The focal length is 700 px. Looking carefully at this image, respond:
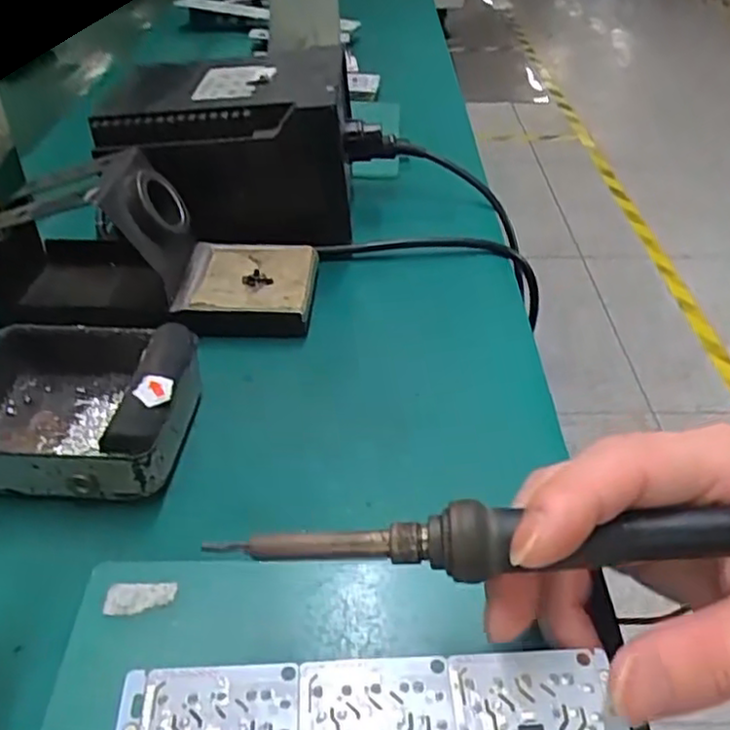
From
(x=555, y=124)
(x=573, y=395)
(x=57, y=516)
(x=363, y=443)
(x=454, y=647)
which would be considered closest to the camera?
(x=454, y=647)

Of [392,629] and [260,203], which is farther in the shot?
[260,203]

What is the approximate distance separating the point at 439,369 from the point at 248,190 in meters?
0.154

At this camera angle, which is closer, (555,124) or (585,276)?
(585,276)

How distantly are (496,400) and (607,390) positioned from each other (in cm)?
119.3

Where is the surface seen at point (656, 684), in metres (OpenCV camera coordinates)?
(0.075, 0.082, 0.180)

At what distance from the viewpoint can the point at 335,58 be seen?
16.98 inches

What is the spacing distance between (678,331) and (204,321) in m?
1.579

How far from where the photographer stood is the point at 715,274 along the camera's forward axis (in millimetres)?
1699

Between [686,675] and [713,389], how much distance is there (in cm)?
137.5

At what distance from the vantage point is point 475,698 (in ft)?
0.631

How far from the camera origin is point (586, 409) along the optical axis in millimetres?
1406

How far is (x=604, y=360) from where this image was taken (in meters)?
1.473

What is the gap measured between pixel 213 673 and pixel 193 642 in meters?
0.031

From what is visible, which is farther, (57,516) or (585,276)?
(585,276)

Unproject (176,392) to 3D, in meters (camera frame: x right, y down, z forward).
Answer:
(-0.077, 0.011, 0.286)

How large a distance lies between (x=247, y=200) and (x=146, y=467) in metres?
0.187

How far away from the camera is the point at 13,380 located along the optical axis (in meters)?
0.326

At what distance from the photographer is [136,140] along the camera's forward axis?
14.91 inches

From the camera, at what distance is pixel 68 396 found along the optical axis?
323 mm

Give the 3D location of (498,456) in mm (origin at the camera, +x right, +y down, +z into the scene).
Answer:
(54, 37, 283)

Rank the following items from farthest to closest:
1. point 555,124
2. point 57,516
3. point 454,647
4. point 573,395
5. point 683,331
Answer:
point 555,124
point 683,331
point 573,395
point 57,516
point 454,647

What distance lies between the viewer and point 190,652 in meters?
0.222
